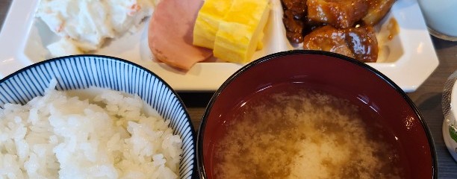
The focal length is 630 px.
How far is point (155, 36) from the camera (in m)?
0.379
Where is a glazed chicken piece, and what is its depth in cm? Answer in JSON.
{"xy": [344, 42], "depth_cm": 38.6}
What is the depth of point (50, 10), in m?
0.382
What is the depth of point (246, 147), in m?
0.297
